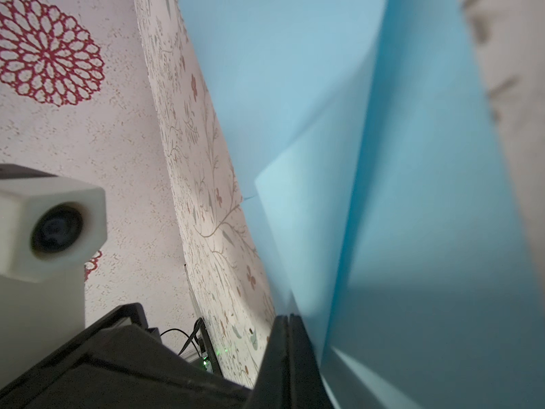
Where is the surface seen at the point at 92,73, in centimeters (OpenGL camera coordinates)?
(-37.3, 25.7, -50.2)

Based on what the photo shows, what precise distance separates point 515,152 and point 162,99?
1.358ft

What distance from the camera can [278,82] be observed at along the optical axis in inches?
2.39

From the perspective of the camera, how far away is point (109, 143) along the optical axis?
1.778ft

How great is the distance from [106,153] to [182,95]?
0.44 m

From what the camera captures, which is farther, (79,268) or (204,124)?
(204,124)

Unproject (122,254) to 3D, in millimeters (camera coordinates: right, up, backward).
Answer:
(-372, -116, -607)

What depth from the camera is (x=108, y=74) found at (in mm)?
514

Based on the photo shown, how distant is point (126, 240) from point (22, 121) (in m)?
0.29

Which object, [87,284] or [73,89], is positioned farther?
[87,284]

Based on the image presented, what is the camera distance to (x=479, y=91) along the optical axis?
3.0cm

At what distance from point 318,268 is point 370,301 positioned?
2.1cm

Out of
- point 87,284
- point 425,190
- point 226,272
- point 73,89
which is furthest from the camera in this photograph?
point 87,284

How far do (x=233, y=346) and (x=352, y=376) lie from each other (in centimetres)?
20.8

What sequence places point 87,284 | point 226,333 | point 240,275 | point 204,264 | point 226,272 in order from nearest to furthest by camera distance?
1. point 240,275
2. point 226,272
3. point 226,333
4. point 204,264
5. point 87,284

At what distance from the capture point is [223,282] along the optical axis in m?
0.23

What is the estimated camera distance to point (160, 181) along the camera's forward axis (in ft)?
2.00

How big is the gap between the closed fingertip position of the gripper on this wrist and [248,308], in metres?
0.08

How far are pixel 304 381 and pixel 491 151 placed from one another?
6.5 centimetres

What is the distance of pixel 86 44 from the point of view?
0.49m

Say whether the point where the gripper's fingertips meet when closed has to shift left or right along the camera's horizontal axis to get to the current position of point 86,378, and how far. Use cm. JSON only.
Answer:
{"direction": "left", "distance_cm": 7.8}

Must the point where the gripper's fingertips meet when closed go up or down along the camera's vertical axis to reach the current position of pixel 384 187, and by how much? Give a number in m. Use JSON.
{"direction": "up", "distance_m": 0.051}

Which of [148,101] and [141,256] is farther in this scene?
[141,256]

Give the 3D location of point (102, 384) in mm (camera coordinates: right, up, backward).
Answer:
(-64, -64, -93)

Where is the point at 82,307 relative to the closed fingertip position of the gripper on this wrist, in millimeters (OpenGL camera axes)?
(-104, -2, -33)

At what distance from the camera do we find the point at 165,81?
0.971 feet

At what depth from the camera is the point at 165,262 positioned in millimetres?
660
